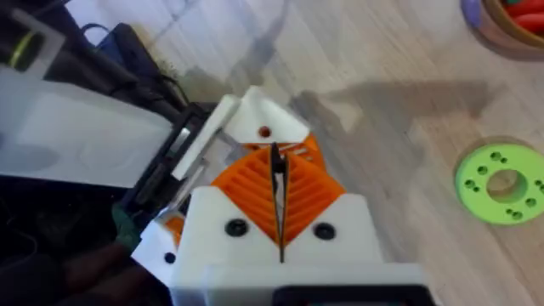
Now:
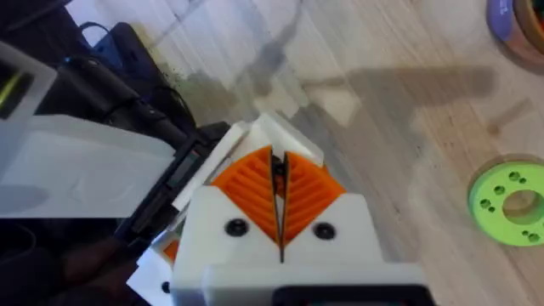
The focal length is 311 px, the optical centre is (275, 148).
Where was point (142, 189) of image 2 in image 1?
[141, 160]
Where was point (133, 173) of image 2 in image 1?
[134, 144]
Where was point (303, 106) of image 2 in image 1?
[295, 96]
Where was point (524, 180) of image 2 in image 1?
[505, 160]
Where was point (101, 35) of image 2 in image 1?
[103, 35]
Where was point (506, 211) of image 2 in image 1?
[489, 190]
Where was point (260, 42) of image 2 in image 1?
[253, 37]
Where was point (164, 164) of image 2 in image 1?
[163, 135]
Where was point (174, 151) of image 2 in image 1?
[172, 124]
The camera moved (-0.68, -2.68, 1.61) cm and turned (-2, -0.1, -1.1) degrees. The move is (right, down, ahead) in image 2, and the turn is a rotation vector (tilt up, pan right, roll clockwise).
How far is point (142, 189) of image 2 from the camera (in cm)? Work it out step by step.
Match in image 1: (141, 160)
Lens distortion: small
With the camera's turn undone = (141, 160) rotated by (2, 0.1, 1.1) degrees = (142, 147)
Parallax in y = 147 − 189 = -42 px
Pixels from centre = 147 − 148 = -1 px
Depth = (focal length × move down − pixels from centre × move ahead) ÷ parallax = (311 × (-2.68) − (-1) × 1.61) ÷ (-42) = (-833.48 − (-1.61)) ÷ (-42) = -831.87 ÷ (-42) = 19.8 cm
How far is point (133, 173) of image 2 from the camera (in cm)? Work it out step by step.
Match in image 1: (134, 144)
Lens distortion: small
With the camera's turn undone = (134, 144) rotated by (2, 0.1, 1.1) degrees = (135, 130)
Parallax in y = 130 − 173 = -43 px
Pixels from centre = 130 − 148 = -18 px
Depth = (focal length × move down − pixels from centre × move ahead) ÷ parallax = (311 × (-2.68) − (-18) × 1.61) ÷ (-43) = (-833.48 − (-28.98)) ÷ (-43) = -804.5 ÷ (-43) = 18.7 cm
